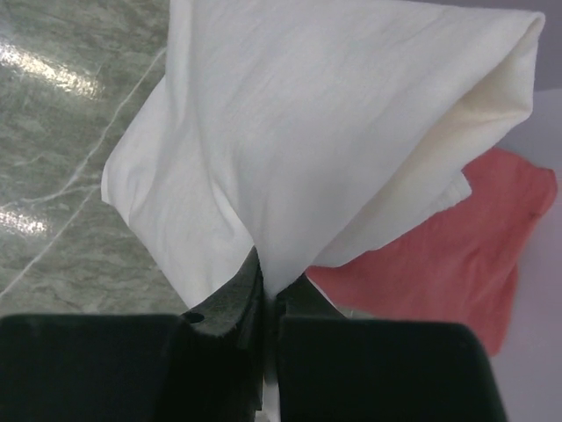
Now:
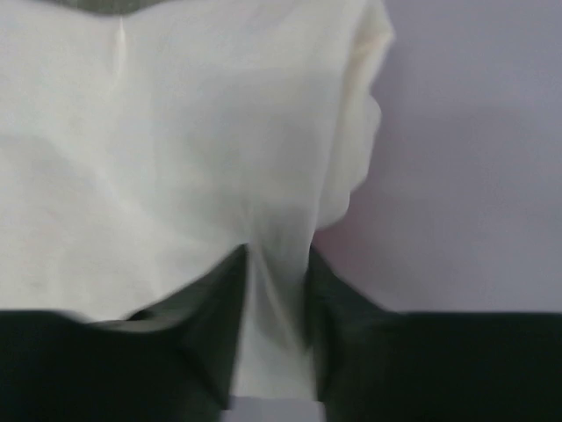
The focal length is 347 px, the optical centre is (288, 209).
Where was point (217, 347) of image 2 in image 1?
on the gripper
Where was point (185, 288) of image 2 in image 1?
on the gripper
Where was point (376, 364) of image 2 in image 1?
on the gripper
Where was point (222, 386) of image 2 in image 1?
on the gripper
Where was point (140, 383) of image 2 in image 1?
on the gripper
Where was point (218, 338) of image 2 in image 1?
on the gripper
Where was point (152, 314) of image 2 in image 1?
on the gripper
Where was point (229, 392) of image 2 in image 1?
on the gripper
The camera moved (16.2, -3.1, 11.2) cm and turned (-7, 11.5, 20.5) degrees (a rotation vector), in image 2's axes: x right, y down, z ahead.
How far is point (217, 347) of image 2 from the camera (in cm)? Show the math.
Same point in image 1: it moves with the camera, so can't triangulate
Estimated depth ≈ 8.2 cm
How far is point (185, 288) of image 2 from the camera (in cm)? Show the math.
Same point in image 1: it moves with the camera, so can't triangulate
Estimated depth ≈ 9.6 cm
